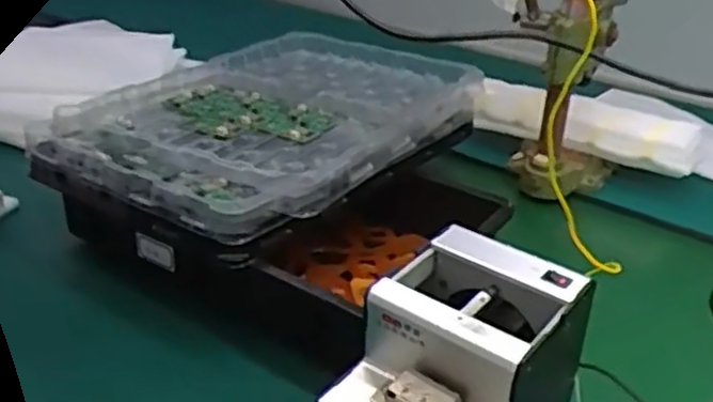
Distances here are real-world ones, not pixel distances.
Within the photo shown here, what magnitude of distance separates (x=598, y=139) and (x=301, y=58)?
48.3cm

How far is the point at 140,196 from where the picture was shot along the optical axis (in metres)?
0.751

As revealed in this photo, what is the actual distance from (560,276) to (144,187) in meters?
0.421

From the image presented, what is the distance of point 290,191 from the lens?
70.1 centimetres

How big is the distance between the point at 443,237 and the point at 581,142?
52.4 cm

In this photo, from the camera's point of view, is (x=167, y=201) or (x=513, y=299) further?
(x=167, y=201)

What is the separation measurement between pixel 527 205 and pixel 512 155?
10.8 centimetres

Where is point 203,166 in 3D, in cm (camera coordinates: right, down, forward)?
(-15.1, -3.4, 73.6)

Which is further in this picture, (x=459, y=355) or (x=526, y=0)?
(x=526, y=0)

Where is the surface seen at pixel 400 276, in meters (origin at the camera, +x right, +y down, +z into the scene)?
(0.035, 0.060, 0.591)

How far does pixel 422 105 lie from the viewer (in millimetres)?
995

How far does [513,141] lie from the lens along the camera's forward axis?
1165 mm

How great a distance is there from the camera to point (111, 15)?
5.784 feet

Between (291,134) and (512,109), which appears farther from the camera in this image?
(512,109)

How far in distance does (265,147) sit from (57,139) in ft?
0.739

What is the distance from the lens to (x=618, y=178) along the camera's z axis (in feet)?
3.586

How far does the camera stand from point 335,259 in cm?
89.1

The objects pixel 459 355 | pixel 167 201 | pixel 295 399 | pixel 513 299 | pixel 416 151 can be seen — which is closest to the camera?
pixel 459 355

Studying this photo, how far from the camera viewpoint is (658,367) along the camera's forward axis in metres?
0.902

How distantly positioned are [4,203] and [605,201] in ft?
2.648

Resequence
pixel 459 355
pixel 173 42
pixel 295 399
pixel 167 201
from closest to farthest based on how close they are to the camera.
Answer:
1. pixel 459 355
2. pixel 295 399
3. pixel 167 201
4. pixel 173 42

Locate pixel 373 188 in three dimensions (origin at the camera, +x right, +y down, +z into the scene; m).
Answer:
(0.020, -0.015, 0.891)

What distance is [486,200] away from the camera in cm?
89.0
